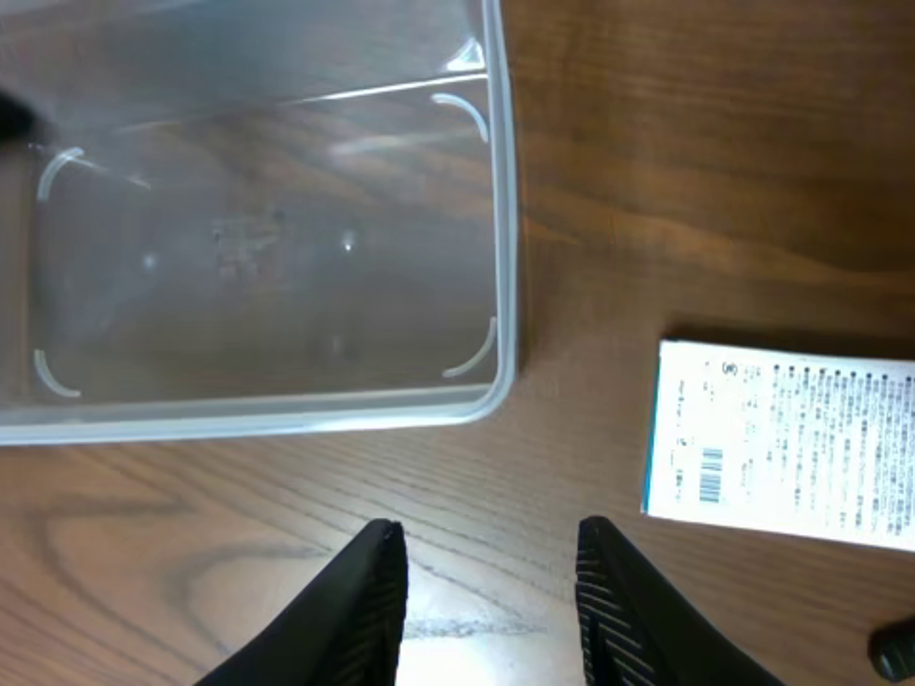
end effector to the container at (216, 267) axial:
253mm
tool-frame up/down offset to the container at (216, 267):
Down by 34mm
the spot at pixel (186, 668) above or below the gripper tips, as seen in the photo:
Below
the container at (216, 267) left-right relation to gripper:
Left
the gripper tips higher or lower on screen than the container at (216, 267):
Lower
